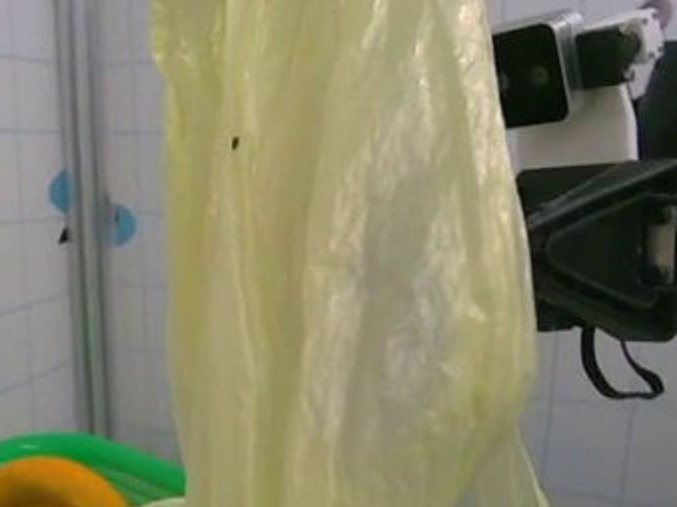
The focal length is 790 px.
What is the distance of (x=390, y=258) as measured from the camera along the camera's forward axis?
82mm

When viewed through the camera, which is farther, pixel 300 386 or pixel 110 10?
pixel 110 10

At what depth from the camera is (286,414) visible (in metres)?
0.08

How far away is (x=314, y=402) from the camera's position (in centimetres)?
7.6

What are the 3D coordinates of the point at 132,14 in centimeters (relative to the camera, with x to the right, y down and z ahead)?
(-22.2, -25.6, 84.5)

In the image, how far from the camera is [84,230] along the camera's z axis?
2.842ft

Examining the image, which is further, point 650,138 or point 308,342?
point 650,138

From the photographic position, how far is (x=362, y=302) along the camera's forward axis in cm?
8.1

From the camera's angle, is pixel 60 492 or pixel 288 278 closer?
pixel 288 278

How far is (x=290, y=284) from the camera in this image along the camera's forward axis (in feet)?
0.27

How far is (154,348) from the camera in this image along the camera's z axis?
0.89 meters

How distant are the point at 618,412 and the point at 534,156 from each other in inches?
18.90

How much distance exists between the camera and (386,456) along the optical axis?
7.6 cm

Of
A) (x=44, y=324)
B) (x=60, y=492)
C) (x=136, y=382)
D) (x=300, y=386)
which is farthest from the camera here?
(x=136, y=382)

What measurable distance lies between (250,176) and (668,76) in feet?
1.10

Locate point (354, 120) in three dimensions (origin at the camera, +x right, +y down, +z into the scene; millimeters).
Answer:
(2, -14, 85)

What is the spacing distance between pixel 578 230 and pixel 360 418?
0.702ft

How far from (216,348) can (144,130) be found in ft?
2.69

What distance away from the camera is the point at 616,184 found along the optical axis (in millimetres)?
282

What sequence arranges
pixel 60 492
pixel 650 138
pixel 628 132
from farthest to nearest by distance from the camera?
pixel 60 492 > pixel 650 138 > pixel 628 132

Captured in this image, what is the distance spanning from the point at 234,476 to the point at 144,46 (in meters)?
0.84

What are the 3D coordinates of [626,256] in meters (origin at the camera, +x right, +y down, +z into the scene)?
(0.100, 0.002, 0.288)
